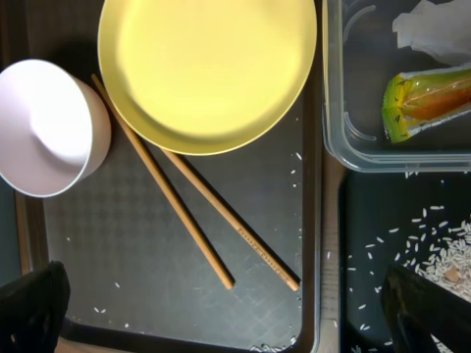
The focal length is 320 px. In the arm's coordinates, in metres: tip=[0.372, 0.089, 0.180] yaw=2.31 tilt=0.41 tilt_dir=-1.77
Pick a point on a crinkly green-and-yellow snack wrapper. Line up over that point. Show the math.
Crinkly green-and-yellow snack wrapper: pixel (432, 96)
Where the gripper would land: (276, 195)
Error right in the picture ≈ 0.108 m
Error up in the picture ≈ 0.078 m
Picture right, in the arm's axes = (cos(yaw), sin(yaw)) = (cos(2.31), sin(2.31)) = (-0.674, 0.739)
Picture up, in the arm's axes = (-sin(yaw), cos(yaw)) = (-0.739, -0.674)
Move = error right × picture right + error up × picture up = 0.108 × (-0.674, 0.739) + 0.078 × (-0.739, -0.674) = (-0.130, 0.027) m
Target = tip + move = (0.372, 0.089) + (-0.130, 0.027) = (0.242, 0.116) m
Distance to move = √((-0.130)² + 0.027²) = 0.133 m
Lined up already (within 0.02 m)? 0.133 ≥ 0.02, so no
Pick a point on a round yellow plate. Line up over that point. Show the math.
Round yellow plate: pixel (205, 59)
Where the gripper would land: (276, 195)
Error right in the picture ≈ -0.063 m
Error up in the picture ≈ 0.117 m
Picture right, in the arm's axes = (cos(yaw), sin(yaw)) = (cos(2.31), sin(2.31)) = (-0.674, 0.739)
Picture up, in the arm's axes = (-sin(yaw), cos(yaw)) = (-0.739, -0.674)
Move = error right × picture right + error up × picture up = -0.063 × (-0.674, 0.739) + 0.117 × (-0.739, -0.674) = (-0.044, -0.125) m
Target = tip + move = (0.372, 0.089) + (-0.044, -0.125) = (0.328, -0.036) m
Distance to move = √((-0.044)² + (-0.125)²) = 0.133 m
Lined up already (within 0.02 m)? 0.133 ≥ 0.02, so no
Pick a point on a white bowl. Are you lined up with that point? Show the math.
White bowl: pixel (45, 124)
Where the gripper would land: (276, 195)
Error right in the picture ≈ -0.236 m
Error up in the picture ≈ 0.063 m
Picture right, in the arm's axes = (cos(yaw), sin(yaw)) = (cos(2.31), sin(2.31)) = (-0.674, 0.739)
Picture up, in the arm's axes = (-sin(yaw), cos(yaw)) = (-0.739, -0.674)
Move = error right × picture right + error up × picture up = -0.236 × (-0.674, 0.739) + 0.063 × (-0.739, -0.674) = (0.113, -0.217) m
Target = tip + move = (0.372, 0.089) + (0.113, -0.217) = (0.485, -0.128) m
Distance to move = √(0.113² + (-0.217)²) = 0.245 m
Lined up (within 0.02 m)? 0.245 ≥ 0.02, so no
